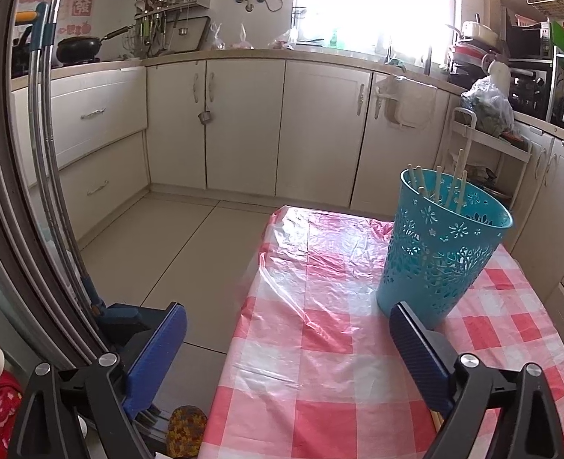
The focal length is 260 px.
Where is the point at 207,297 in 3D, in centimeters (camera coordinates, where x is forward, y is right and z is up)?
(84.6, -25.1, -22.7)

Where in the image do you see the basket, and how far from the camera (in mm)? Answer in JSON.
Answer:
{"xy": [443, 253], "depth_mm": 205}

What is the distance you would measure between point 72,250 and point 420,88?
1155mm

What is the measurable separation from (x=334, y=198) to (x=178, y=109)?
2.923ft

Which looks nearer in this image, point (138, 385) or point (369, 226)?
point (138, 385)

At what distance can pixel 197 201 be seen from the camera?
1381 mm

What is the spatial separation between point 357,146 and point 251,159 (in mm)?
495

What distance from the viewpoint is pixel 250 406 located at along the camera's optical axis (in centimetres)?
18.7

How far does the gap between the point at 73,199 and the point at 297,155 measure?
1009 mm

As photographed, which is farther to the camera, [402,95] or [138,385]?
[402,95]

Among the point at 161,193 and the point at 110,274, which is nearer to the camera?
the point at 110,274

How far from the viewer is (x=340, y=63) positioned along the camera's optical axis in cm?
92.7

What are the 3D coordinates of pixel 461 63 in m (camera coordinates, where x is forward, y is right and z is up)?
(1.017, 1.023, 0.953)

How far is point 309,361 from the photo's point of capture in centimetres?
23.3

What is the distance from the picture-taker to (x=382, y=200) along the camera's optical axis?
3.996 ft

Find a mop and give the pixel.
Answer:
(45, 133)

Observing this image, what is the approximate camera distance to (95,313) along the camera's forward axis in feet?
1.498

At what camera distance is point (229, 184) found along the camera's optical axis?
1.321m

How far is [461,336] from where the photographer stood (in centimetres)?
25.6
